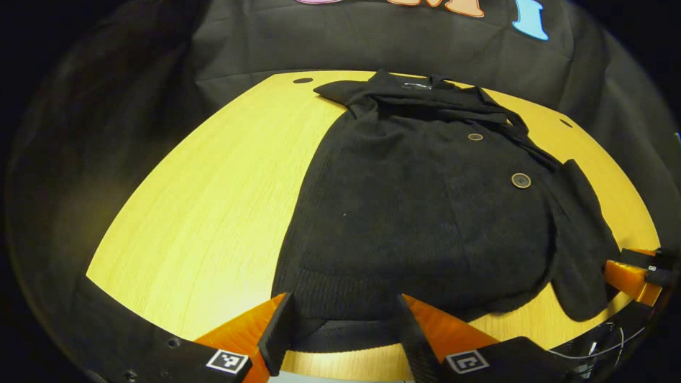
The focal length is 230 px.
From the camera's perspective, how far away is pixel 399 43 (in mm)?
611

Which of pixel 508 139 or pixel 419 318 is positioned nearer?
pixel 419 318

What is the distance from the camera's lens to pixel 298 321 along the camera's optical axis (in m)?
0.115

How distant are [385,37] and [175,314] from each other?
909mm

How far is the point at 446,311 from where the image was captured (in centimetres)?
11.3

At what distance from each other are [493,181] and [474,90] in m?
0.281

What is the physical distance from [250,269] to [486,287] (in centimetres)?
16.1

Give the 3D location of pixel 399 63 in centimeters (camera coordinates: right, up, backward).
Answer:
(20.0, 51.5, -66.5)

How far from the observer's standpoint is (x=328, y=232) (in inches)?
6.16

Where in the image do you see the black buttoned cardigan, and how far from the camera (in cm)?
(418, 213), 16.4 cm

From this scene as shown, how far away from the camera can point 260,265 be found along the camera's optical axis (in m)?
0.145

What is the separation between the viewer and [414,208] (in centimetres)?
16.8

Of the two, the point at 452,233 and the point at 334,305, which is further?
the point at 452,233

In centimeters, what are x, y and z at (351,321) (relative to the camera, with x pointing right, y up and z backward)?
(0.6, -8.7, -11.5)

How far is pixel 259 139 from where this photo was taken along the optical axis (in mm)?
277

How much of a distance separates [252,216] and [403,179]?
5.31 inches

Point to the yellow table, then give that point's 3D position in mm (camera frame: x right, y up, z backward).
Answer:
[210,213], at (-119, -20, -183)

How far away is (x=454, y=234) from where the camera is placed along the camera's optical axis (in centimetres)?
14.5

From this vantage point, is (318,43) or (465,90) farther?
(318,43)
